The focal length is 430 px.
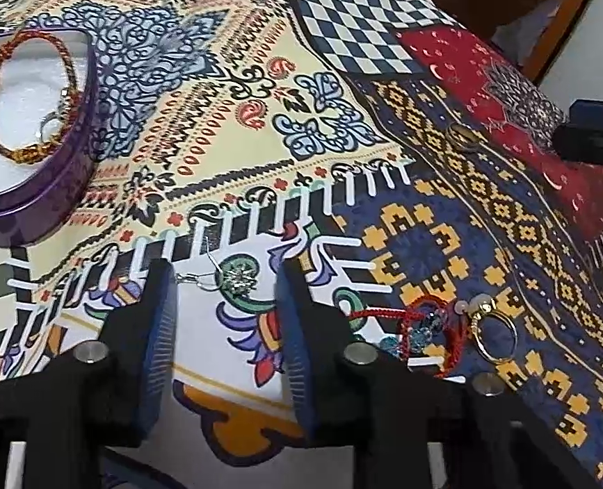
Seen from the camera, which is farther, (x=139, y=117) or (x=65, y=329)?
(x=139, y=117)

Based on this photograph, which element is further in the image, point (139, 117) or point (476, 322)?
point (139, 117)

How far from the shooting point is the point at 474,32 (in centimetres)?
161.1

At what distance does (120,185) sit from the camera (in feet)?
0.49

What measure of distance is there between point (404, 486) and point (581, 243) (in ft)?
0.69

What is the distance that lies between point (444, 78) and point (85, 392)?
11.00 inches

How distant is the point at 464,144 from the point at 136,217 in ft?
0.61

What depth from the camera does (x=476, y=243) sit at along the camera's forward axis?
0.17 meters

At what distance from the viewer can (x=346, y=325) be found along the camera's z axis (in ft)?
0.32

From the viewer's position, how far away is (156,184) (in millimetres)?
142

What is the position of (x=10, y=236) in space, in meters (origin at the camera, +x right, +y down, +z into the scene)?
(-0.110, 0.001, 0.137)

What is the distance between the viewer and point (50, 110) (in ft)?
0.47

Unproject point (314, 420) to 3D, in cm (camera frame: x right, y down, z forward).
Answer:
(0.3, 3.1, 7.2)

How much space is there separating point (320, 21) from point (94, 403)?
0.24m

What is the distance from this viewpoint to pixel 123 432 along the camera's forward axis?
66 millimetres

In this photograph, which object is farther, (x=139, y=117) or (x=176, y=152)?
(x=139, y=117)

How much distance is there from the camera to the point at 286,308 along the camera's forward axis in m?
0.11

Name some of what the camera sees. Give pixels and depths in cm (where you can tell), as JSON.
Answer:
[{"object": "silver flower earring", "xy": [234, 277], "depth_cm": 13.3}, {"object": "gold ring", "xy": [495, 329]}, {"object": "beaded bracelet", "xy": [33, 93]}, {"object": "red cord bracelet", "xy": [425, 329]}, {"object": "purple heart-shaped tin", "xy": [32, 208], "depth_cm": 13.3}]
